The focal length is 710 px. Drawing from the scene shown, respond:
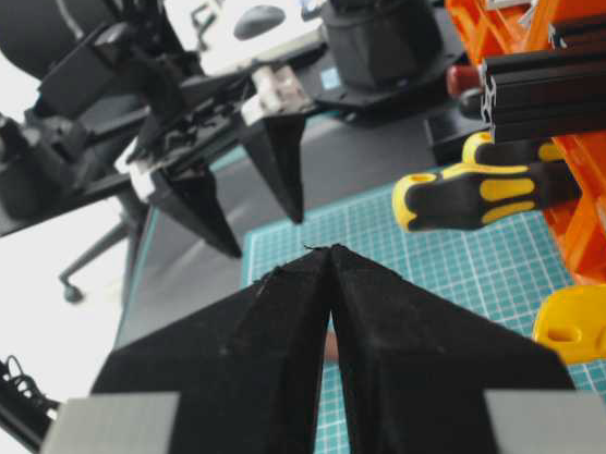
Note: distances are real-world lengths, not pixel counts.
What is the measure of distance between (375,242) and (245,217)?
0.498 feet

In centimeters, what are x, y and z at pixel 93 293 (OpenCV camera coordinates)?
(-55.3, 17.6, 187.7)

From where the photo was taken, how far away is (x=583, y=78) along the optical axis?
20.8 centimetres

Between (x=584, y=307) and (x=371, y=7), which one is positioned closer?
(x=584, y=307)

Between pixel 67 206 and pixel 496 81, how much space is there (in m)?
0.715

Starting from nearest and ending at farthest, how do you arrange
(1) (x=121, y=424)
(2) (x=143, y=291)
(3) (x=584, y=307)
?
1. (1) (x=121, y=424)
2. (3) (x=584, y=307)
3. (2) (x=143, y=291)

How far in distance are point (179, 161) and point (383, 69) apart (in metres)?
0.306

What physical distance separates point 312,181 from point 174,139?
229mm

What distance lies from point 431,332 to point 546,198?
0.949 ft

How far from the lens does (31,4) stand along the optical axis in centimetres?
138.8

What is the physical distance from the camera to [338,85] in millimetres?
738

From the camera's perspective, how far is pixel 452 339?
0.206 ft

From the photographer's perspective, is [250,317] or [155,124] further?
[155,124]

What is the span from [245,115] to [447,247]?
7.22 inches

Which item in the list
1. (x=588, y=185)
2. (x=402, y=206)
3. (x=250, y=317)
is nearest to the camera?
(x=250, y=317)

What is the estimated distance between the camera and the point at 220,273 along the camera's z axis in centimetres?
59.6

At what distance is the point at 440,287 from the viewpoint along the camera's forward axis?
479 millimetres

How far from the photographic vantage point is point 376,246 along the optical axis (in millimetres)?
536

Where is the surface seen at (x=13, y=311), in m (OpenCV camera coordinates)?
(-0.780, 0.230, 1.920)

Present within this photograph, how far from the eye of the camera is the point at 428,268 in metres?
0.498

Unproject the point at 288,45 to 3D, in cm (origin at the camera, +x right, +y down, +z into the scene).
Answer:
(-1.8, -21.8, 85.3)

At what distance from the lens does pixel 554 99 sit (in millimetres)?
210
